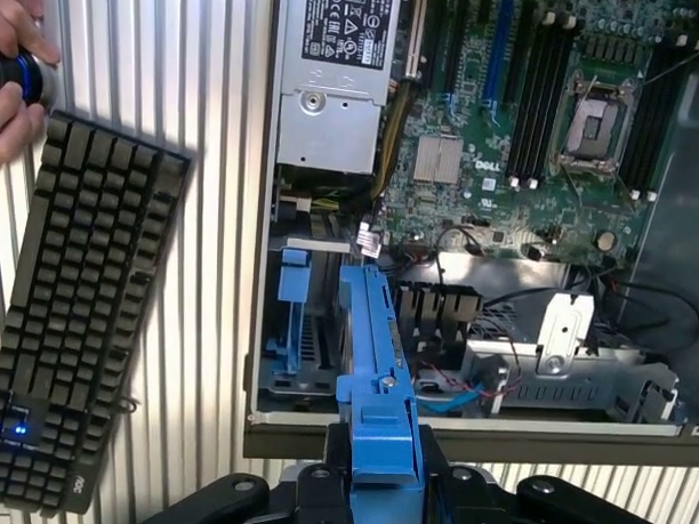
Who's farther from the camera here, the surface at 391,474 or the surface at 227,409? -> The surface at 227,409.
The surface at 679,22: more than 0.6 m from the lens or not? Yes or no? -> No.
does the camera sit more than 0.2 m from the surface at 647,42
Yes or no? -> Yes.
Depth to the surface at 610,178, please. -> 0.478 m.
